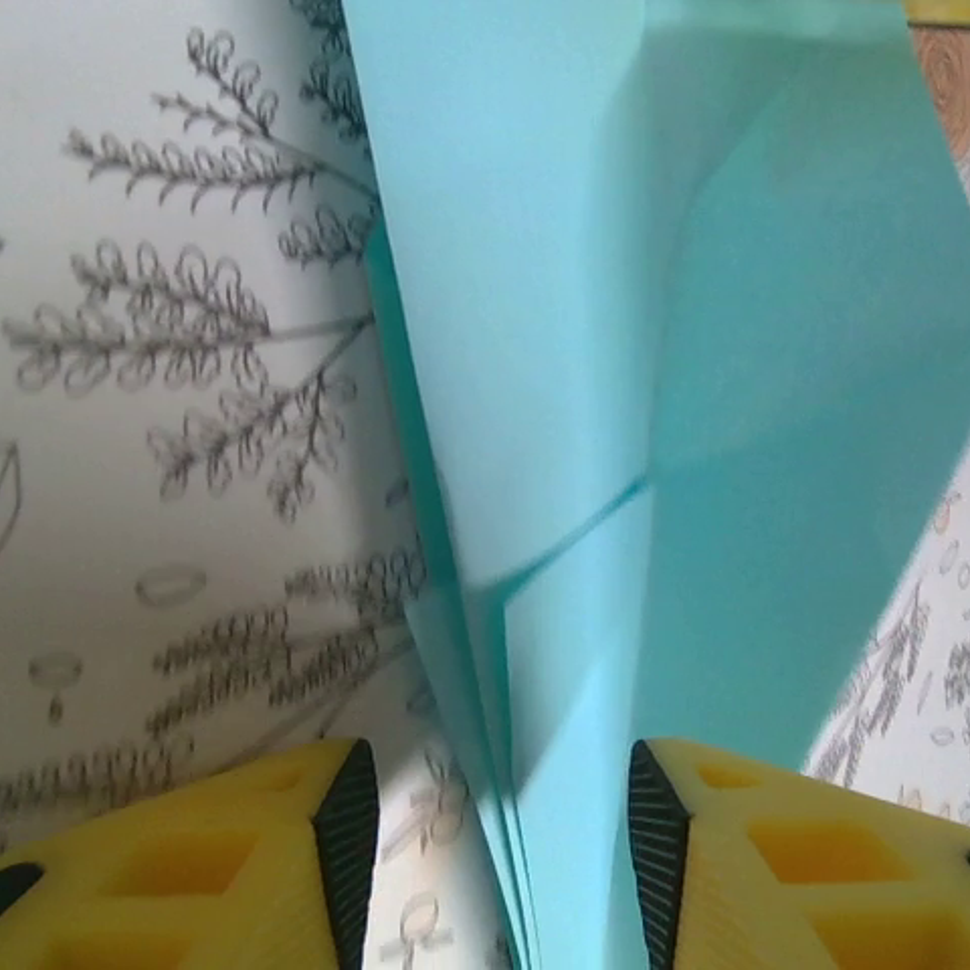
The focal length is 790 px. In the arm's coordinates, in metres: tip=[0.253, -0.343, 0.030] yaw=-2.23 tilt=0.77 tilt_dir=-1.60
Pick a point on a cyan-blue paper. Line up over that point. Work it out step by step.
Cyan-blue paper: pixel (698, 324)
Going straight down, the gripper lands at: (443, 745)
Gap right in the image: about 0.049 m
Gap up in the image: about 0.059 m
Image right, in the arm's axes = (cos(yaw), sin(yaw)) = (cos(-2.23), sin(-2.23)) = (-0.612, -0.790)
Image up, in the arm's axes = (-sin(yaw), cos(yaw)) = (0.790, -0.612)
Move = gap right * image right + gap up * image up = 0.049 * (-0.612, -0.790) + 0.059 * (0.790, -0.612) = (0.017, -0.075) m
Goal = tip + move = (0.253, -0.343) + (0.017, -0.075) = (0.270, -0.418) m
Length of the move = sqrt(0.017^2 + (-0.075)^2) = 0.077 m
Already lined up (within 0.02 m)? 0.077 >= 0.02, so no
